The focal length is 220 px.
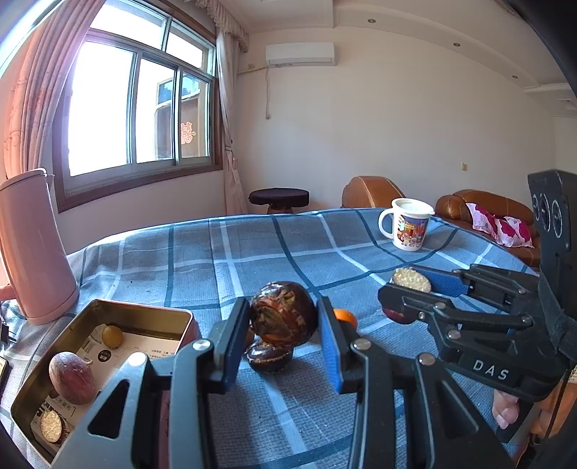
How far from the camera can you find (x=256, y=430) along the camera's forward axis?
12.2 centimetres

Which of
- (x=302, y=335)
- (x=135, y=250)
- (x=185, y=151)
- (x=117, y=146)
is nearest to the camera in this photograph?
(x=302, y=335)

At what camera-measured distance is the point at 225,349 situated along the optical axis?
0.076 m

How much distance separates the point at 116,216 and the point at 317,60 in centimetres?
244.7

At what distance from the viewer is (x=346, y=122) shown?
2.081 m

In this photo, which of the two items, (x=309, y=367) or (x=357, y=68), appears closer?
(x=309, y=367)

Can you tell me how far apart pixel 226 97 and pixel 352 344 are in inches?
95.72

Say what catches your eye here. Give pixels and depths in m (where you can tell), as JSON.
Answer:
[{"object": "blue plaid tablecloth", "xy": [252, 252], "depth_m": 0.385}, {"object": "open rectangular gold-coloured metal tin", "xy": [144, 314], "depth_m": 0.193}, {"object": "small yellow-green fruit", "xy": [112, 336], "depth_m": 0.174}, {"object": "purple-brown fruit", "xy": [72, 377]}]

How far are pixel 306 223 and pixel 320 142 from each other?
2126 mm

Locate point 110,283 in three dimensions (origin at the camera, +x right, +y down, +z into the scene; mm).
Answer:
(-286, 61, 284)

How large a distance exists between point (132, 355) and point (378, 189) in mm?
1491

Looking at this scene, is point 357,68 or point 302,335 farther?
point 357,68

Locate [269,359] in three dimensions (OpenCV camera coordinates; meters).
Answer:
(-0.011, 0.094, 0.166)

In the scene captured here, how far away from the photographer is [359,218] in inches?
19.21

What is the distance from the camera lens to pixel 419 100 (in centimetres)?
176.9

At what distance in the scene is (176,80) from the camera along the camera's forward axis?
1298 mm

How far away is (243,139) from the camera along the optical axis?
235.0 centimetres

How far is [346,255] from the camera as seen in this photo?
1.354 ft
